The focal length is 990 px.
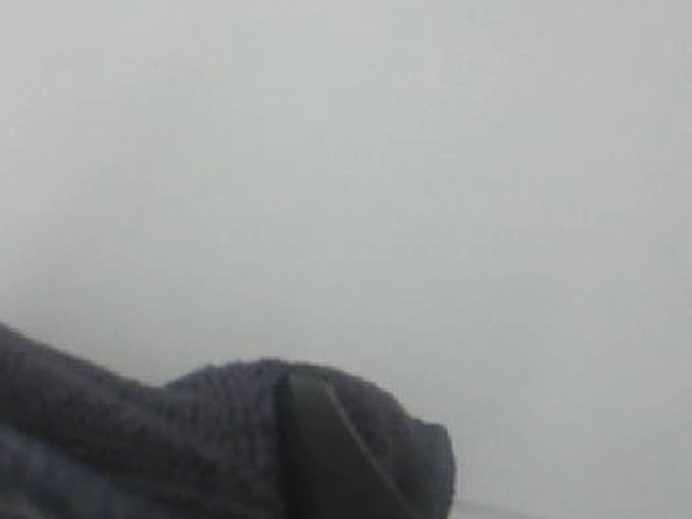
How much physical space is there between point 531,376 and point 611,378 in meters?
0.033

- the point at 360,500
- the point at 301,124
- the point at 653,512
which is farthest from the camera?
the point at 301,124

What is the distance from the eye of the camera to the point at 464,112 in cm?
53.2

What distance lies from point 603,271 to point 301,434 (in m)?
0.392

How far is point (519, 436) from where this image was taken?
0.424 meters

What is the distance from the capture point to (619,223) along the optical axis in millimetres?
490

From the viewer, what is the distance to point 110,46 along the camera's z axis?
56.1 centimetres

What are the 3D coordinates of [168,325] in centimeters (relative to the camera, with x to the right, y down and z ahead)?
(-8.1, 3.0, 45.3)

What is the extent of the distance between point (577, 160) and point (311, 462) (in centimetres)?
44.0

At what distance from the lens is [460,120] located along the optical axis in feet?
1.737

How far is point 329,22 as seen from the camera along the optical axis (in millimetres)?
573

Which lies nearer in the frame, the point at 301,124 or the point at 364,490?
the point at 364,490

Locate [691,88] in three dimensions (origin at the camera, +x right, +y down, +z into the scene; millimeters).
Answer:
(182, -91, 543)

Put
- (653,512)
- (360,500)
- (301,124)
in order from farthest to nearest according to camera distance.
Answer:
(301,124) → (653,512) → (360,500)

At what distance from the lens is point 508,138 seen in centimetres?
52.2

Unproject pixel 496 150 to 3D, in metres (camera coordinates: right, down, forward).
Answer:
(0.077, -0.056, 0.517)

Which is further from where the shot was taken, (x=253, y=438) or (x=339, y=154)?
(x=339, y=154)

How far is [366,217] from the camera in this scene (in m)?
0.491

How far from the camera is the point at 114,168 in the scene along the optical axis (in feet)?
1.670

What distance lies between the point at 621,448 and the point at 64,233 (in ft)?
0.894

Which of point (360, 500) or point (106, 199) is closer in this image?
point (360, 500)

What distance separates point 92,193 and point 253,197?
8.3 cm

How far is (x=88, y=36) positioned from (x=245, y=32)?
0.092 metres
